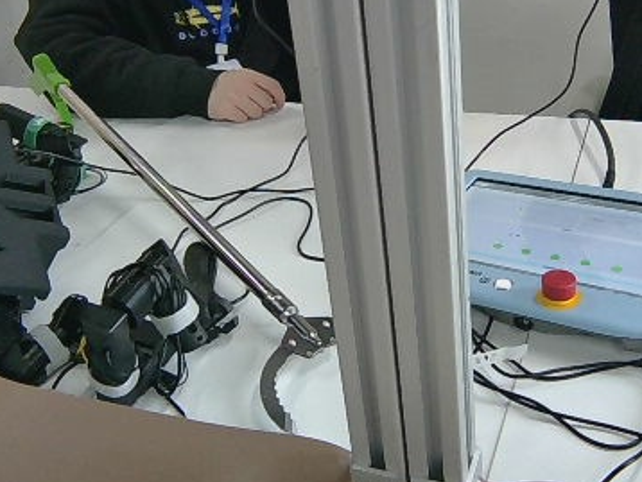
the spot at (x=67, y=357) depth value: 0.756 metres
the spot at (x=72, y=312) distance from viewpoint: 0.754 metres
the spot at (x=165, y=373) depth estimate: 0.714 metres
